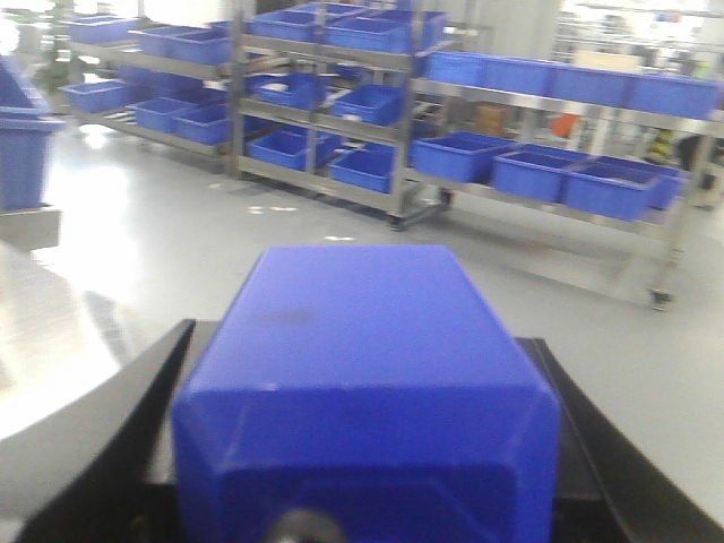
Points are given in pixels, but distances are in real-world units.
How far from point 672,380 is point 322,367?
231.9 centimetres

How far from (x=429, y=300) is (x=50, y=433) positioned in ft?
0.20

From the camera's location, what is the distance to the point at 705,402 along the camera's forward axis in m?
1.92

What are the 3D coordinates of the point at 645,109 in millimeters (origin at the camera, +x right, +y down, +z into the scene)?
(1254, -582, 2396)

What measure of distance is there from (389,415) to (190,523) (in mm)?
30

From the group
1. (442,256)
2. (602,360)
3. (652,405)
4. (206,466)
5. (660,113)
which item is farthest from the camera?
(660,113)

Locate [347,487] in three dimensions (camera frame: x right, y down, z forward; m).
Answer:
(0.000, 0.028, 0.066)

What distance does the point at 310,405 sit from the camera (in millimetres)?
71

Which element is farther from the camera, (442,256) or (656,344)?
(656,344)

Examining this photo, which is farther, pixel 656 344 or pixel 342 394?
pixel 656 344

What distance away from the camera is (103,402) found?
8.3 centimetres

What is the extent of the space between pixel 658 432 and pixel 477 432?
1994 mm

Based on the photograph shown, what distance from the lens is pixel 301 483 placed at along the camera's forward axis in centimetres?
6.6

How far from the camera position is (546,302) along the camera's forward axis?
2557 mm

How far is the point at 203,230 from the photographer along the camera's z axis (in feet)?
9.96

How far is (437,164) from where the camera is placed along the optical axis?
9.774 feet

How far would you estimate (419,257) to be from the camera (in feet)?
0.40

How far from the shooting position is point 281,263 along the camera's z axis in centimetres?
11.8

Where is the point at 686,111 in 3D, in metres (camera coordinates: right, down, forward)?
(1.373, -0.551, 2.306)

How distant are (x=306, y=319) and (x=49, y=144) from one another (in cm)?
97.2

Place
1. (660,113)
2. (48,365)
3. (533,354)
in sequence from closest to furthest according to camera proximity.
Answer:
(533,354)
(48,365)
(660,113)

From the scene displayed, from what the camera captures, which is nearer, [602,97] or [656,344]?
[656,344]

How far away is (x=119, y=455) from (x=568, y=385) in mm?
73
